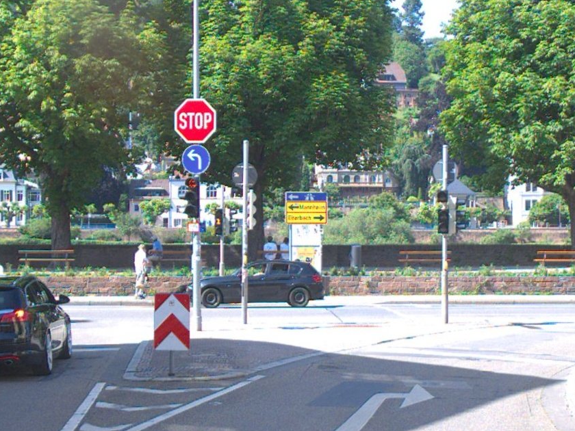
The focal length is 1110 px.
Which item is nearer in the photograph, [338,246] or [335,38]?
[335,38]

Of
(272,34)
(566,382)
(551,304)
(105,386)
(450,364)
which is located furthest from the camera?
(272,34)

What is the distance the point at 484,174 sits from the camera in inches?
2074

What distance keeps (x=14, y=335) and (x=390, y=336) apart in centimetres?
910

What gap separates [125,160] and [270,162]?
7000 millimetres

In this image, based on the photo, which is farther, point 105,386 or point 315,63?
point 315,63

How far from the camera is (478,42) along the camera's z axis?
171 feet

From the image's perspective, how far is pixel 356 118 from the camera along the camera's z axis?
1666 inches

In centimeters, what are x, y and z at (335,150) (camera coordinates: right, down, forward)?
(194, -246, 4414)

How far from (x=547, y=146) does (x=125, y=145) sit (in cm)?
1690

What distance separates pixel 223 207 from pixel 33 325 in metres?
21.7

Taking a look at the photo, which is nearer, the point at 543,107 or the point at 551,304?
the point at 551,304

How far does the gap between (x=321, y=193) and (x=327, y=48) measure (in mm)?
5522

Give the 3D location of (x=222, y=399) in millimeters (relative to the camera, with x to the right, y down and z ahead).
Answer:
(-768, 2080, 13011)

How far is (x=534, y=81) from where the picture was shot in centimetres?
4573

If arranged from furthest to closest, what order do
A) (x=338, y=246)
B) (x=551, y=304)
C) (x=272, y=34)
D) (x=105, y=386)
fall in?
(x=338, y=246) > (x=272, y=34) > (x=551, y=304) > (x=105, y=386)

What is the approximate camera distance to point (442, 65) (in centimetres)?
5103

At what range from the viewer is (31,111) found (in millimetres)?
40044

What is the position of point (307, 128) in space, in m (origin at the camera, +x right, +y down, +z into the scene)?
(0.75, -3.14, 41.97)

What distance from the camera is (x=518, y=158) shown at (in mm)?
45507

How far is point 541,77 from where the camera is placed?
48318 mm

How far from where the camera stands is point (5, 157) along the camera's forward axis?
42.6m

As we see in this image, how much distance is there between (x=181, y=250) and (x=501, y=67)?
50.1 ft
